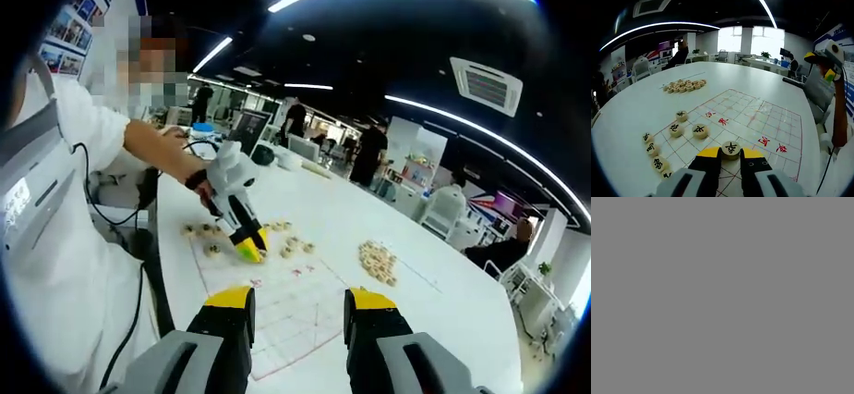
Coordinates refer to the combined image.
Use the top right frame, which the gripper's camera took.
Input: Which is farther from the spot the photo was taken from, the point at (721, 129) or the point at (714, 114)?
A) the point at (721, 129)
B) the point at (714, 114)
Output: B
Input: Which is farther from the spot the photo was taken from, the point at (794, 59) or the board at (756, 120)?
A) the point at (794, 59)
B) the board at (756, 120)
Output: A
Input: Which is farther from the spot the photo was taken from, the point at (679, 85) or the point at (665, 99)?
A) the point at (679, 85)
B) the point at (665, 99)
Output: A
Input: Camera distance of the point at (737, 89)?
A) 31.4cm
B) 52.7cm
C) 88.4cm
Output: A
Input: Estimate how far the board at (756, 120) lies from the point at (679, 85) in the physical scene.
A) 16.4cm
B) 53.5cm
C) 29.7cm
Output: C
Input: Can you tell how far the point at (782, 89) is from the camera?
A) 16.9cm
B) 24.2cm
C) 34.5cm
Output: C
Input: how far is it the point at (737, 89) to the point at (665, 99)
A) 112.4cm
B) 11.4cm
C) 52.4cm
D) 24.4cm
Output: D
